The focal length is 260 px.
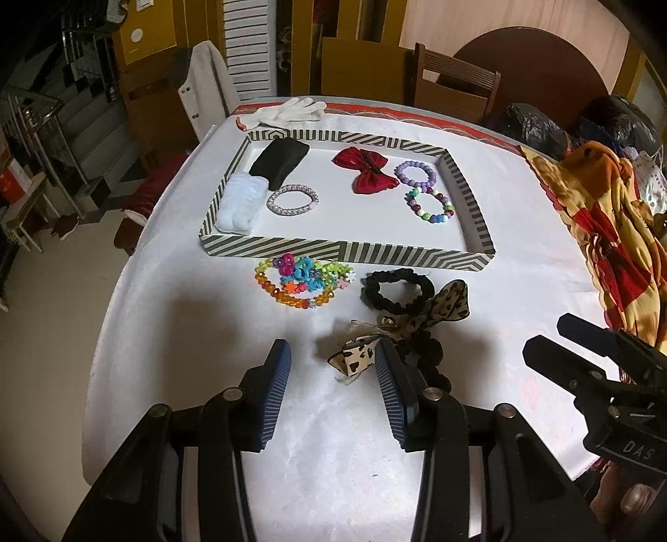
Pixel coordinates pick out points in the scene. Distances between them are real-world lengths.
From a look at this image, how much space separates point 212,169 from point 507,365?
487 mm

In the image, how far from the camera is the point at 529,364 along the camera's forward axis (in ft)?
0.35

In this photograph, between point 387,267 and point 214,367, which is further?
point 387,267

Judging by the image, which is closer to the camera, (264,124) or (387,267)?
(387,267)

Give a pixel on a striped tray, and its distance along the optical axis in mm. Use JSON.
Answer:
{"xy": [334, 250], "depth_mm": 254}

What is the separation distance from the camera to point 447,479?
1.68 inches

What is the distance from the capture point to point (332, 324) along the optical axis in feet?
0.78

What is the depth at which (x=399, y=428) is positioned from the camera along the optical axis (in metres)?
0.07

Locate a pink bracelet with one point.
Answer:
(292,199)

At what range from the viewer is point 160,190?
2.552 feet

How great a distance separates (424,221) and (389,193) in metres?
0.06

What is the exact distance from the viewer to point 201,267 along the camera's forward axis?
0.26 m

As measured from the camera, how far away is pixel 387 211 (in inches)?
12.58

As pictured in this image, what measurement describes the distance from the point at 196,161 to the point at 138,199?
668mm

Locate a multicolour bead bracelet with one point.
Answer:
(432, 207)

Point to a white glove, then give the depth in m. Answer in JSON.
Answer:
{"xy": [288, 111], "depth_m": 0.448}

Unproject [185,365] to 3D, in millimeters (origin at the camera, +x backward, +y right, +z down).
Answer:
(-205, -142, 81)

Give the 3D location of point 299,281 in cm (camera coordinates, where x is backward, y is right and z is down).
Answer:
(-25.4, -3.5, 0.1)

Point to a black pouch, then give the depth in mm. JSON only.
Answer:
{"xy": [277, 161], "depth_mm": 315}

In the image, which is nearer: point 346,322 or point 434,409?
point 434,409

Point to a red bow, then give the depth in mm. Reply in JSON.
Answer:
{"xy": [369, 171], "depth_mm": 340}

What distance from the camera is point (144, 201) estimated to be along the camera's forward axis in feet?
2.45

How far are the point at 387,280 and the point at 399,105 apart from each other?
55.0 centimetres
